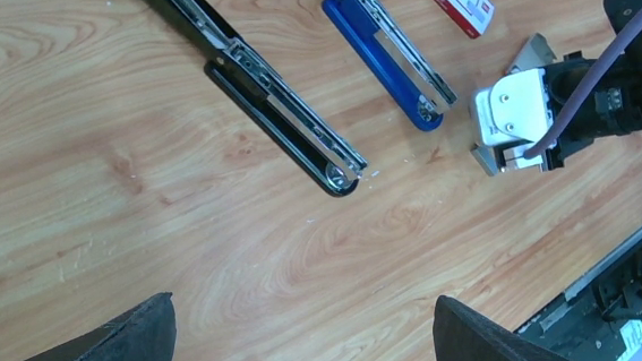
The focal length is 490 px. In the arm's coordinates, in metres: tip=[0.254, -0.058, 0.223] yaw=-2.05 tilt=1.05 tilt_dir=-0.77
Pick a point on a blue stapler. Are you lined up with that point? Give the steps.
Blue stapler: pixel (417, 87)
Going straight down, the gripper lands at: (166, 295)
Error right in the image: about 0.210 m
Error up in the image: about 0.187 m
Image right, in the arm's axes = (cos(yaw), sin(yaw)) = (cos(-2.05), sin(-2.05)) = (-0.461, -0.887)
Image up, in the arm's axes = (-sin(yaw), cos(yaw)) = (0.887, -0.461)
Move = error right * image right + error up * image up = 0.210 * (-0.461, -0.887) + 0.187 * (0.887, -0.461) = (0.069, -0.272) m
Goal = tip + move = (0.254, -0.058) + (0.069, -0.272) = (0.323, -0.330) m
Length of the move = sqrt(0.069^2 + (-0.272)^2) = 0.281 m
Lined up (within 0.02 m)? 0.281 >= 0.02, so no
